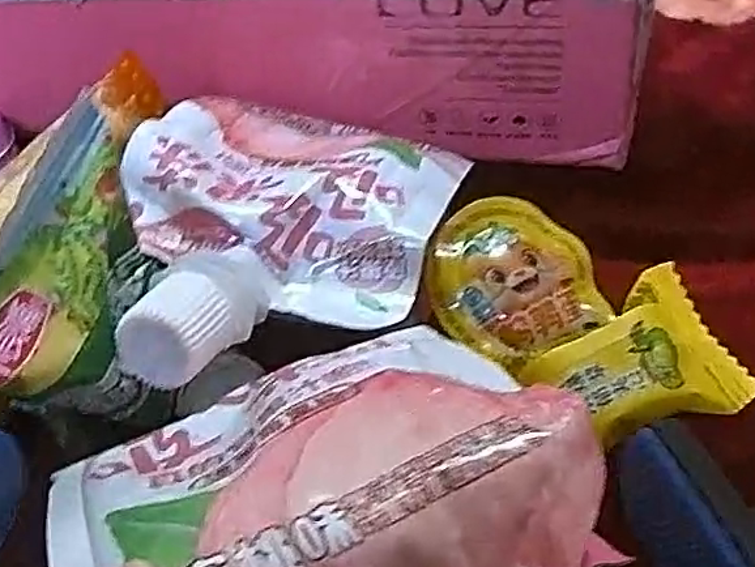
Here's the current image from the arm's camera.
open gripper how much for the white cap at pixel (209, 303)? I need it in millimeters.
17 millimeters
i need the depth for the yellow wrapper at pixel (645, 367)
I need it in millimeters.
134 millimeters
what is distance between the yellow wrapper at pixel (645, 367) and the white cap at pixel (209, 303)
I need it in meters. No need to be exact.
0.08 meters
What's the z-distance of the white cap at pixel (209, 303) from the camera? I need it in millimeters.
136 millimeters
